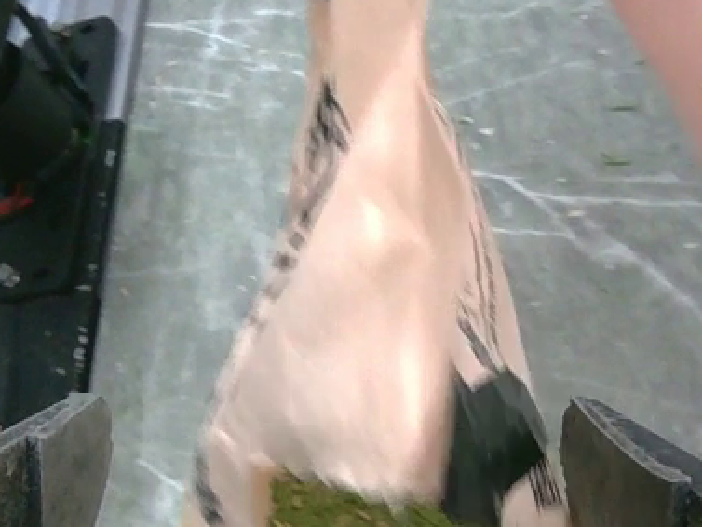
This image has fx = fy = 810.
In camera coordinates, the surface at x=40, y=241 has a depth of 0.45 m.
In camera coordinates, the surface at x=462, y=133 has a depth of 0.42 m.
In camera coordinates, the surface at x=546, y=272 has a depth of 0.36 m.
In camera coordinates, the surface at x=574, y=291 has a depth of 0.36 m.
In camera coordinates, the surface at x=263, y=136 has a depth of 0.46 m.
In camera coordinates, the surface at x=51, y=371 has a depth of 0.42 m.
